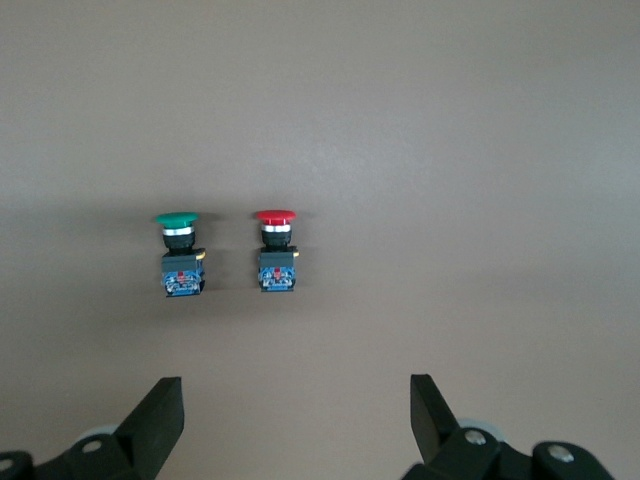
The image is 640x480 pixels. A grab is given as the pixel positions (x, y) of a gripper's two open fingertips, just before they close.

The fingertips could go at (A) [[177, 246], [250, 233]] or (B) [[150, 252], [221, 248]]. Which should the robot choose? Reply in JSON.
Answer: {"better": "B", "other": "finger_hits_object"}

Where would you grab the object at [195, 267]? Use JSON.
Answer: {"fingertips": [[155, 255], [216, 250]]}

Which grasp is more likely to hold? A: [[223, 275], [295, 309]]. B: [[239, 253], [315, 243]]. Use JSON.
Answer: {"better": "B", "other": "slips"}

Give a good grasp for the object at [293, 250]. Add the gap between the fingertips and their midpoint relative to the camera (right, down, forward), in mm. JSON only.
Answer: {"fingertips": [[249, 249], [307, 248]], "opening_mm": 59, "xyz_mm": [-44, 8, 395]}

